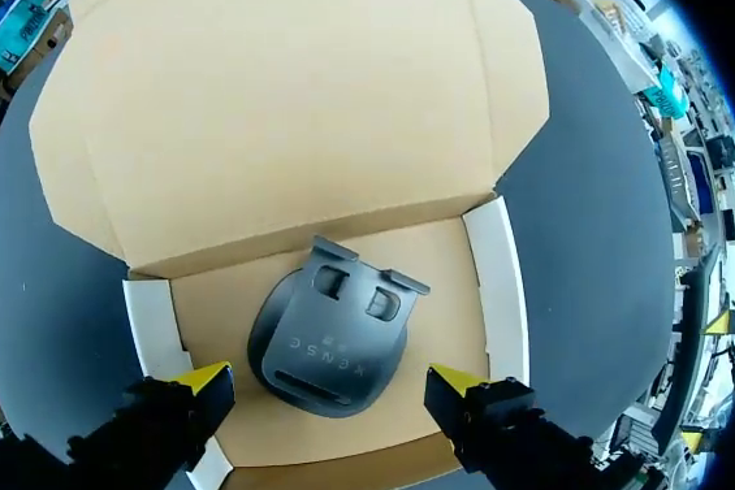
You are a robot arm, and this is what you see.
Work out how far the dark metal phone stand at (332, 339) is from the camera's viewpoint. Report lengths in millimetres. No need to be exact. 126 millimetres.
How wide does the dark metal phone stand at (332, 339) measure (millimetres)? No need to be exact. 80 millimetres.
How far is the open box at (494, 283) away from the dark metal phone stand at (332, 339) (millimetres)? No need to be exact. 90 millimetres.
What's the range from the camera to the open box at (494, 283) (millimetres)? No need to be exact. 128 millimetres.
